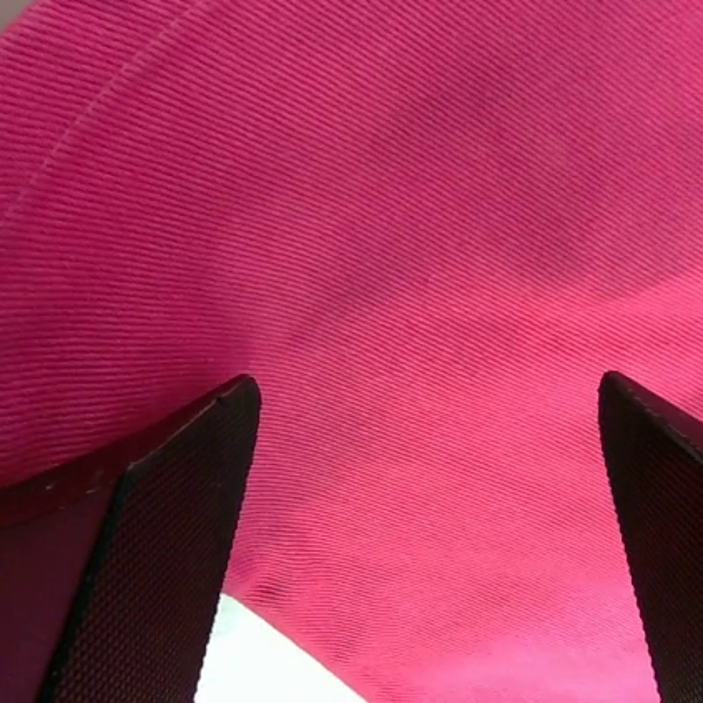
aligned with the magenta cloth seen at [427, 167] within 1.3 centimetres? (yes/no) No.
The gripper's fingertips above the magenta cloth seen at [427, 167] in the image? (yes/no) No.
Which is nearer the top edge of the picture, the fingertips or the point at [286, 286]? The point at [286, 286].
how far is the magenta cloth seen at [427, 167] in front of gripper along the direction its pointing 3.9 centimetres.
